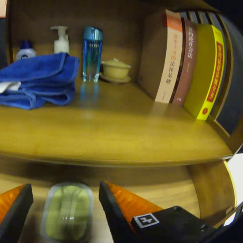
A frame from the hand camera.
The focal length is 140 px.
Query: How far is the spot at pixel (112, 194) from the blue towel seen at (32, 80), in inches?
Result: ~8.8 in
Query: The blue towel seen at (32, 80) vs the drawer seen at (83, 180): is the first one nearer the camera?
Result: Yes
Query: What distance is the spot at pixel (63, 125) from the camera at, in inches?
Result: ~7.3 in
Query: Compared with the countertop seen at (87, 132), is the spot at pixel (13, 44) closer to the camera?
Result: No
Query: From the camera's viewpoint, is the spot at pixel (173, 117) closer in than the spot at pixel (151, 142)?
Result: No
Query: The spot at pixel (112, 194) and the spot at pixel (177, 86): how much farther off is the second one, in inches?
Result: ~8.6 in
